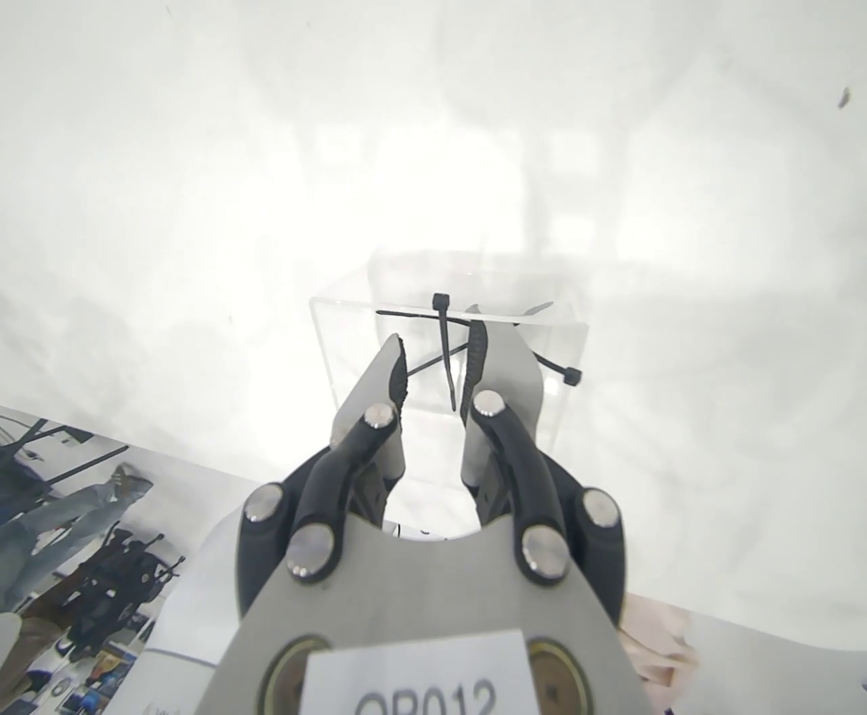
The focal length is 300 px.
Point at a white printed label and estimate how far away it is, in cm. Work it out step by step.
Location: (418, 678)
Opposite edges: (305, 672), (530, 672)
Size in pixels = 530 - 305 = 225 px
True size ≈ 3.5 cm
Distance = focal length × true size / size in pixels = 300 × 3.5 / 225 = 4.7 cm
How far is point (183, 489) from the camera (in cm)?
202.2
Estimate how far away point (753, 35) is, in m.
0.08
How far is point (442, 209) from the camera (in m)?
0.12
